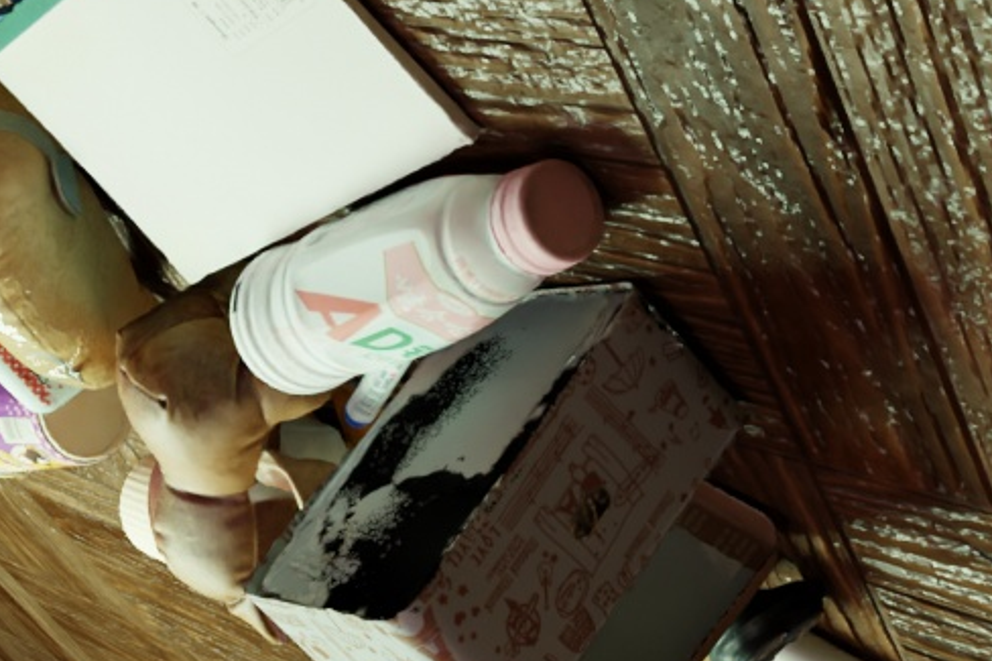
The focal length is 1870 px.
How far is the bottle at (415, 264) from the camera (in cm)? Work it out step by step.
Opposite edges: (236, 353), (598, 194)
Physical span ~ 16.1 cm
Span in the image = sqrt((598 - 236)**2 + (353 - 194)**2) = 395 px
Depth = focal length * physical span / span in the image = 1870 * 16.1 / 395 = 76.2 cm
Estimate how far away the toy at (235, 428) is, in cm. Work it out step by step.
Opposite edges: (242, 265), (194, 591)
Physical span ~ 17.3 cm
Span in the image = sqrt((242 - 194)**2 + (591 - 265)**2) = 330 px
Depth = focal length * physical span / span in the image = 1870 * 17.3 / 330 = 98.0 cm
